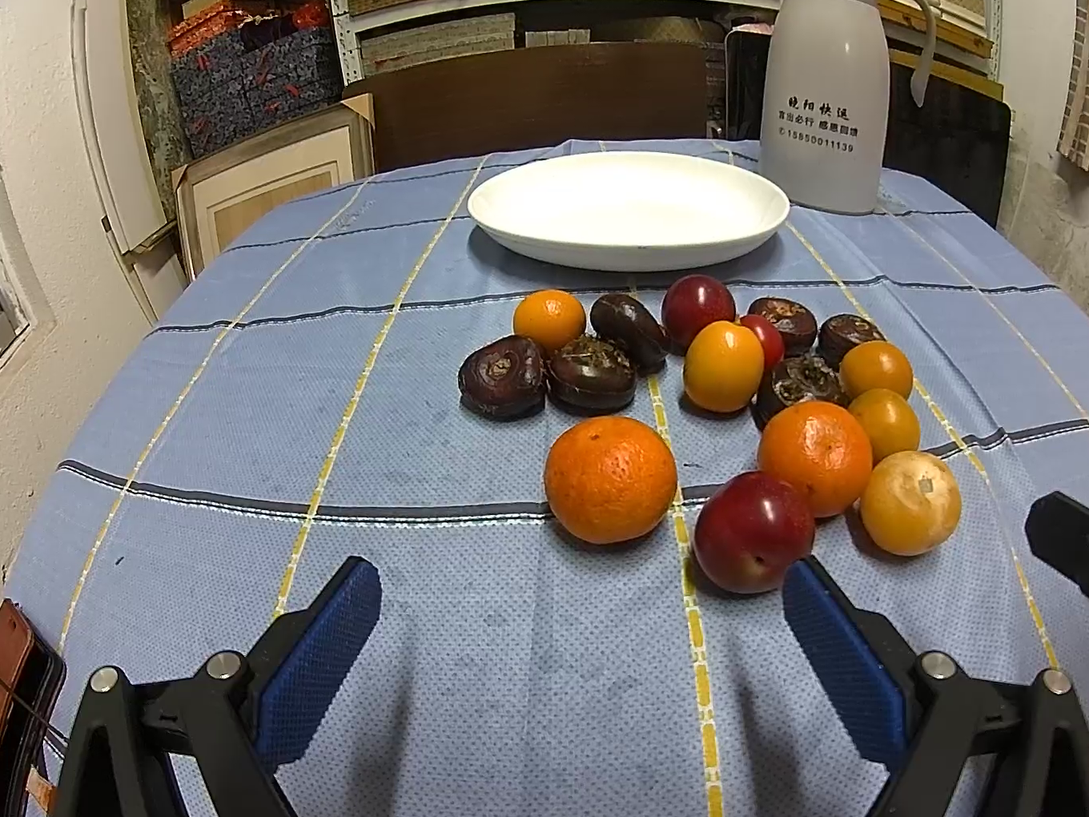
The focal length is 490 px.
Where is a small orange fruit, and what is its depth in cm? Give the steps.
Position in the image: (612, 470)
Opposite edges: (545, 490), (675, 467)
Size in pixels = √((675 − 545)² + (490 − 467)²) = 132 px
Physical size ≈ 4.5 cm
Depth = focal length × physical size / size in pixels = 490 × 4.5 / 132 = 16.7 cm
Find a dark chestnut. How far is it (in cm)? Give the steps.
Position in the image: (500, 380)
Opposite edges: (459, 387), (544, 370)
Size in pixels = √((544 − 459)² + (387 − 370)²) = 87 px
Physical size ≈ 4.1 cm
Depth = focal length × physical size / size in pixels = 490 × 4.1 / 87 = 23.1 cm
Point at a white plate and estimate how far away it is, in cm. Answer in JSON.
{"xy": [612, 210], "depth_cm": 40.4}
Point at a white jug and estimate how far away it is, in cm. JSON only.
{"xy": [825, 112], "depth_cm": 35.8}
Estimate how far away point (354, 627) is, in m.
0.095
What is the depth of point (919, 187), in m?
0.480
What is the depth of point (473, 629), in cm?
15.6
